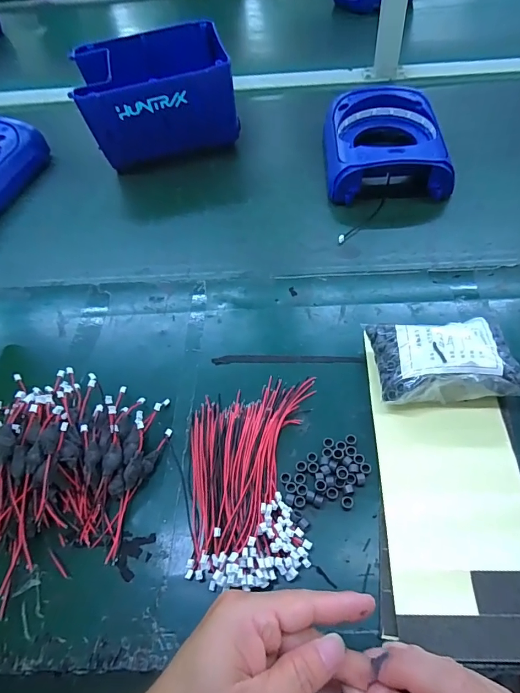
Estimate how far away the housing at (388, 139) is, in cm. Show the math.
Edge pixels: (323, 150), (448, 150)
Physical size ≈ 18.8 cm
Apparent size = 448 − 323 = 125 px
Focal length ≈ 400 px
Distance = focal length × physical size / apparent size = 400 × 18.8 / 125 = 60.2 cm
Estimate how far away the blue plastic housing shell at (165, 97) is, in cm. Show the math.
Edge pixels: (70, 98), (230, 63)
Physical size ≈ 25.2 cm
Apparent size = √((230 − 70)² + (98 − 63)²) = 164 px
Distance = focal length × physical size / apparent size = 400 × 25.2 / 164 = 61.5 cm
